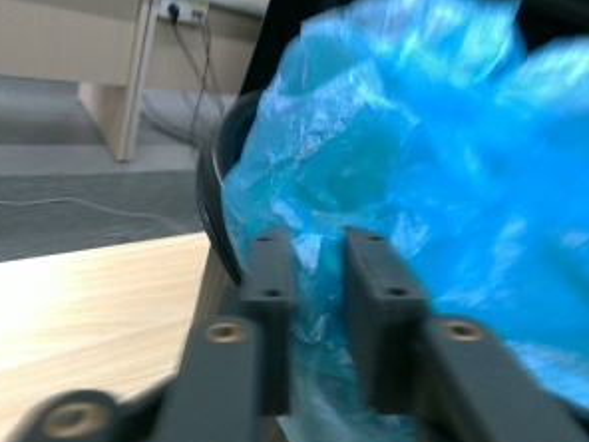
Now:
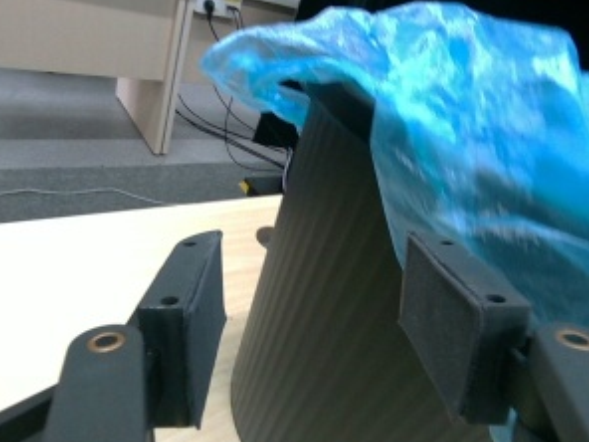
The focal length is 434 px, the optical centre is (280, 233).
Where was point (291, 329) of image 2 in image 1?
hidden
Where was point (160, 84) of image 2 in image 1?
[123, 89]
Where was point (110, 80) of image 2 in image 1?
[71, 84]
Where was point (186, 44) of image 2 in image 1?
[150, 48]
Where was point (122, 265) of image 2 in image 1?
[45, 320]
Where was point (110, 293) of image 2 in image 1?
[27, 355]
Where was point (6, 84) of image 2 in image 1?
out of view
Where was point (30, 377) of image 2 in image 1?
out of view
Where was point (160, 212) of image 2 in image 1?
[95, 252]
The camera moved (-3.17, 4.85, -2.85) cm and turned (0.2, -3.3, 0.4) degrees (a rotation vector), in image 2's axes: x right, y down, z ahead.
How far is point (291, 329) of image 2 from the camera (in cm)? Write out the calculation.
Same point in image 1: hidden, so can't triangulate
Depth ≈ 24.3 cm
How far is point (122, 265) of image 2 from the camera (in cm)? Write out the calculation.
Same point in image 1: (45, 320)
Lens distortion: small
Without the rotation = (45, 320) rotated by (-0.2, 3.3, -0.4) degrees = (77, 321)
Disparity in y = 321 - 265 = 56 px
Pixels from centre = 321 - 233 = 88 px
Depth = (focal length × move down - pixels from centre × move ahead) / disparity = (434 × 4.85 - 88 × (-2.85)) / 56 = (2104.9 - (-250.8)) / 56 = 2355.7 / 56 = 42.1 cm
